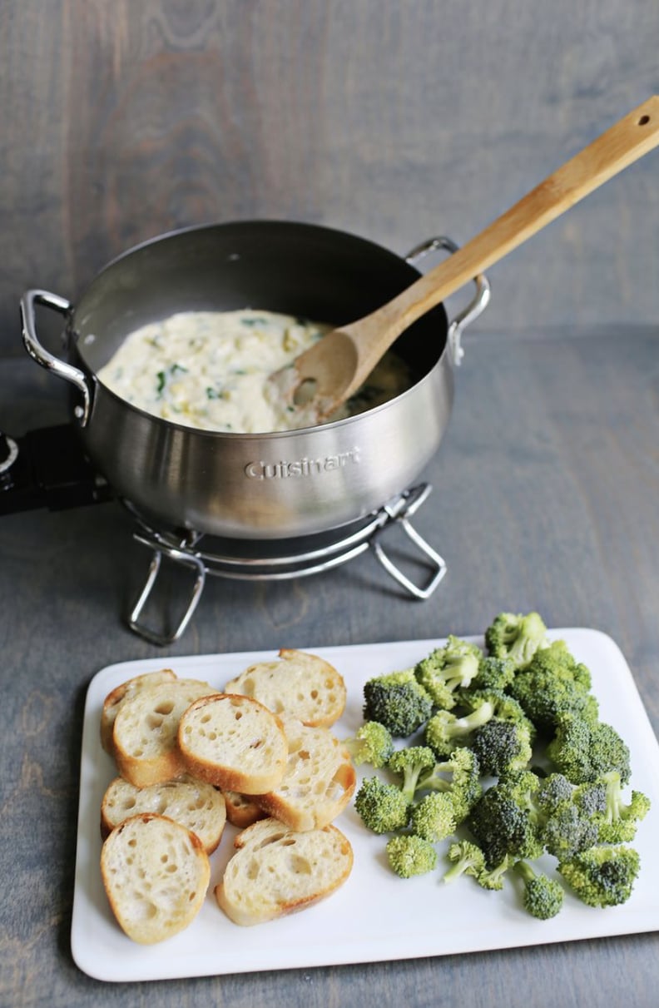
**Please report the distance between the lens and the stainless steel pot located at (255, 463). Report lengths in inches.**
31.1 inches

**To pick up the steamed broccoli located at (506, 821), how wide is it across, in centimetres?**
4.2 centimetres

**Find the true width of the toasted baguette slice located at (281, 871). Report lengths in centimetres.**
4.7 centimetres

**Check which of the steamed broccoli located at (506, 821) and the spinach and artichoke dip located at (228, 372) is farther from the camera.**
the spinach and artichoke dip

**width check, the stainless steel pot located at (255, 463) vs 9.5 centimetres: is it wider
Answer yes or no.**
yes

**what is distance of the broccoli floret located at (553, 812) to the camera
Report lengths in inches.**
30.2 inches

